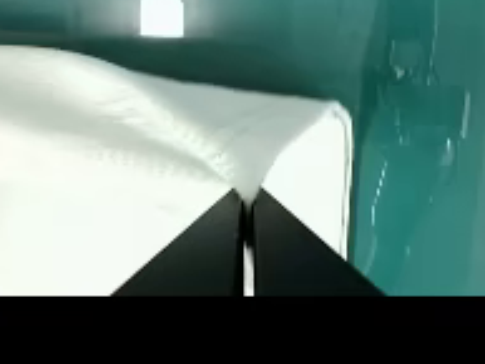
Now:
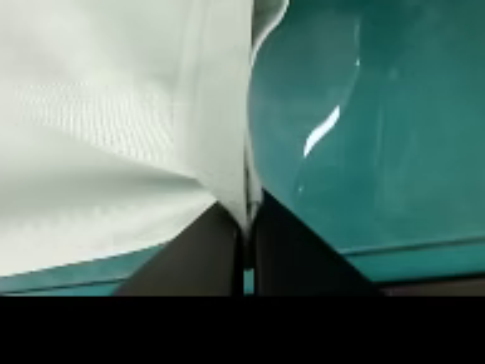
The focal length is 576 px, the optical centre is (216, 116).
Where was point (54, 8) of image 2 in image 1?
out of view
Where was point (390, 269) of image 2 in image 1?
out of view
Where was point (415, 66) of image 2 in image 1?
out of view
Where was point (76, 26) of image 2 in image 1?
out of view
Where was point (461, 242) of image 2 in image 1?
out of view
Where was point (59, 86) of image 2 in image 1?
out of view
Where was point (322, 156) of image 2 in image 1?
out of view
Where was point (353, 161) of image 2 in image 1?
out of view
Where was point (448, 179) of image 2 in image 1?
out of view
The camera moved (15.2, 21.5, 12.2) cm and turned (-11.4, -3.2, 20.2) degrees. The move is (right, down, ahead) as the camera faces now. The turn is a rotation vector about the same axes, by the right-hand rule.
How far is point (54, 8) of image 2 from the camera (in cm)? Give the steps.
Match in image 1: out of view, so can't triangulate
Depth by eye ≈ 27.3 cm
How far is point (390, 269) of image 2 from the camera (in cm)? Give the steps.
Match in image 1: out of view, so can't triangulate
Depth by eye ≈ 33.5 cm
